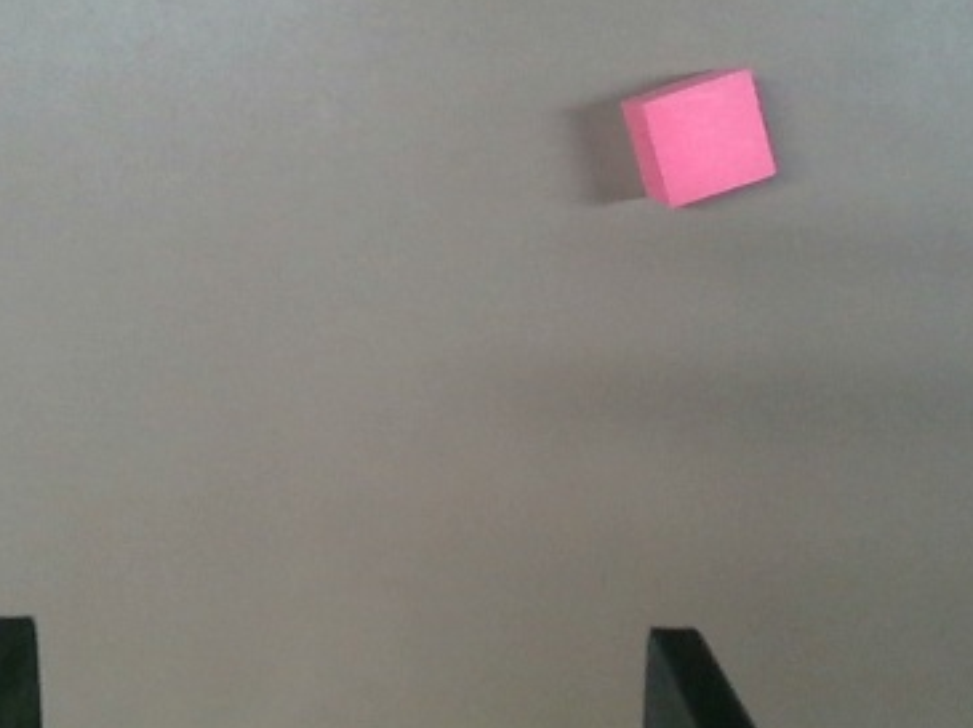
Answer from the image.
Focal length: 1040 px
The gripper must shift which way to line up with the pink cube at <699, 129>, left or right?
right
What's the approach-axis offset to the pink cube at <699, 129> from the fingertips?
15.7 in
